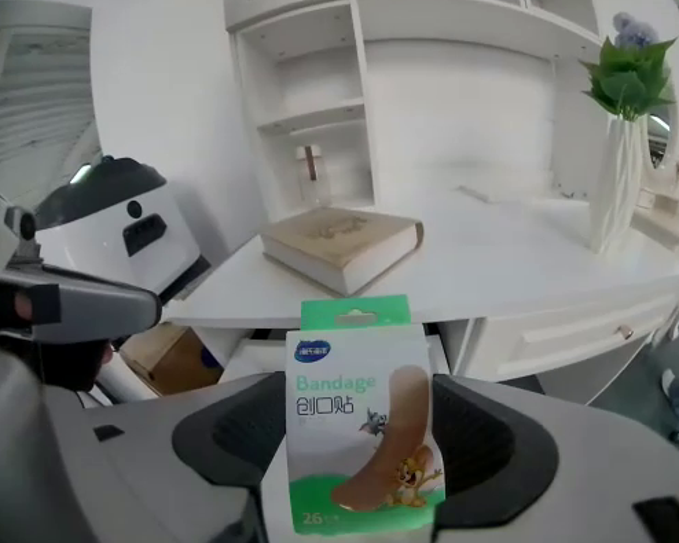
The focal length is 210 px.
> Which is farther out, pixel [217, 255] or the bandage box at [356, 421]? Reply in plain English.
Of pixel [217, 255] and the bandage box at [356, 421], the one farther from the camera is pixel [217, 255].
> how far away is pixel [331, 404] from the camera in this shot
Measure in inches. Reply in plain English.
From the lens, pixel [331, 404] is about 3.3 inches away.
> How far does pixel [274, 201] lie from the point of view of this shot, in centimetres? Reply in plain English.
Pixel [274, 201] lies at roughly 52.1 centimetres from the camera.
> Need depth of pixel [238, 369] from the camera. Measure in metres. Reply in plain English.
Measured from the camera, pixel [238, 369] is 0.314 metres away.
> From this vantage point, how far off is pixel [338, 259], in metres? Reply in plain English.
The estimated depth of pixel [338, 259] from the camera is 0.209 metres.
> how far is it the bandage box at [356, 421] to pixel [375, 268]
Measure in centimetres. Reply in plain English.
The bandage box at [356, 421] and pixel [375, 268] are 16.9 centimetres apart.
